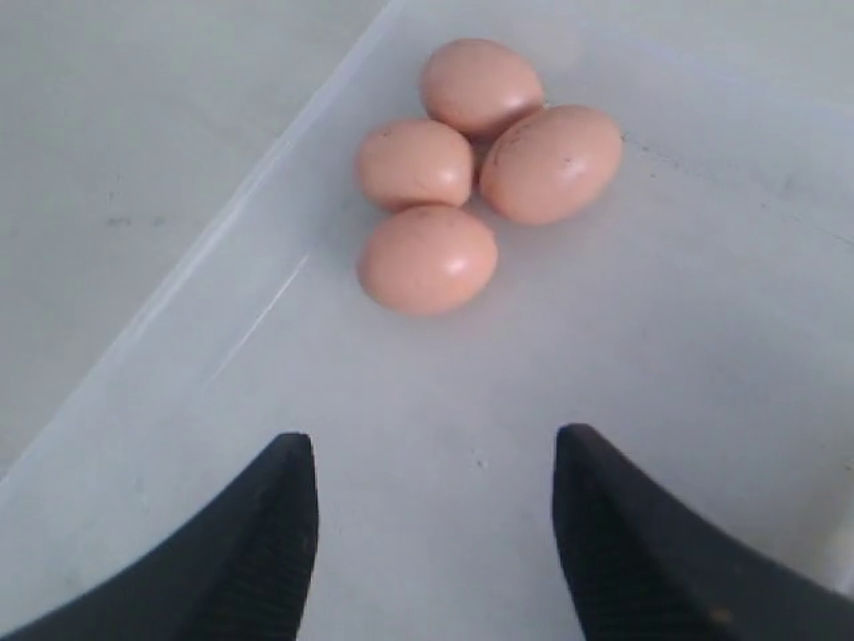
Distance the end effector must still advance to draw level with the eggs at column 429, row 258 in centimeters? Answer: 13.9
